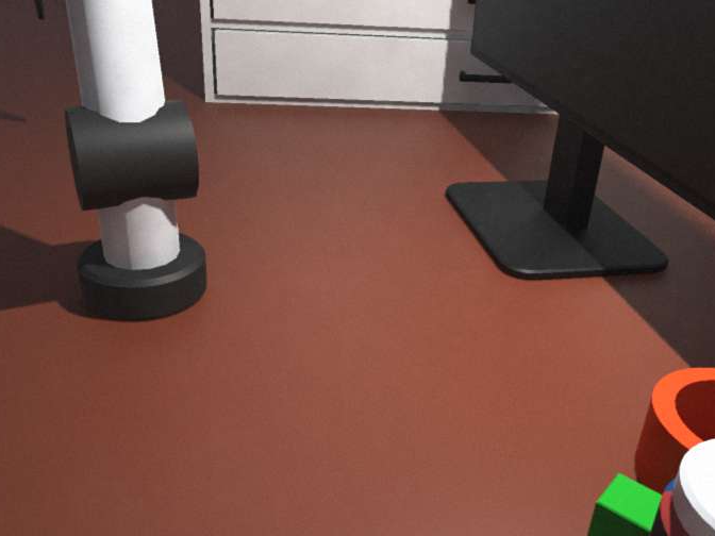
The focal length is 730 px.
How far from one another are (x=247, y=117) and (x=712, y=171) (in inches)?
27.82

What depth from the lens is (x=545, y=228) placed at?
2.405 feet

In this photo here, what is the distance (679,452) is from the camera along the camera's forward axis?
39.5 centimetres

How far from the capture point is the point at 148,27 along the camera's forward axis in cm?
52.5

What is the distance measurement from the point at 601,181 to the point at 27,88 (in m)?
0.855

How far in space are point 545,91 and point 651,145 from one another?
201 mm

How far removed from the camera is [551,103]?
726 mm

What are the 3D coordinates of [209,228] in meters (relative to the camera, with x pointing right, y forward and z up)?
(-0.145, 0.720, 0.039)

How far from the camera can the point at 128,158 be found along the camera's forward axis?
51.7 centimetres

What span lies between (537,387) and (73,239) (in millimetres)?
440

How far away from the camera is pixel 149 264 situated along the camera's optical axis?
567 mm

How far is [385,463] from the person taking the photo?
0.439 m

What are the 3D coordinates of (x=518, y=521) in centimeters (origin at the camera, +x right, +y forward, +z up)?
(9.0, 40.2, -14.1)

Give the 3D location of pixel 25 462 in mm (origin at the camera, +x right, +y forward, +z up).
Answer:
(-193, 429, -113)

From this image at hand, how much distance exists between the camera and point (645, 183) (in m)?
0.891

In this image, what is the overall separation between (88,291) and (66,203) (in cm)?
22.8

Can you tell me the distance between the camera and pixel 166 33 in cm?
156.1

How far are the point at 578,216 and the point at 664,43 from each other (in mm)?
222
